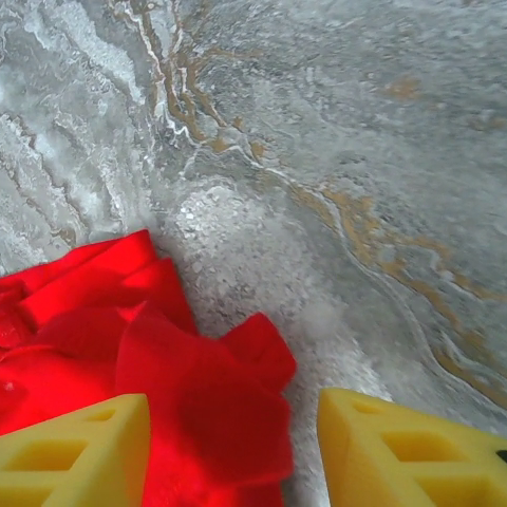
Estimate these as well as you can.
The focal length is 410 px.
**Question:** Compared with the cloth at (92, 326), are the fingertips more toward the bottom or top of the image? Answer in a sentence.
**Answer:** The fingertips are nearer the bottom of the image than the cloth at (92, 326).

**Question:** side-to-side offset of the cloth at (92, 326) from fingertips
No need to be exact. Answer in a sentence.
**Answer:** My estimate is 5 cm to the left.

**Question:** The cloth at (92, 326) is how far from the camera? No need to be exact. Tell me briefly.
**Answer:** Approximately 14 cm.

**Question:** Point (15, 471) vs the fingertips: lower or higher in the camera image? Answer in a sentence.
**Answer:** Point (15, 471) is lower in the camera image.

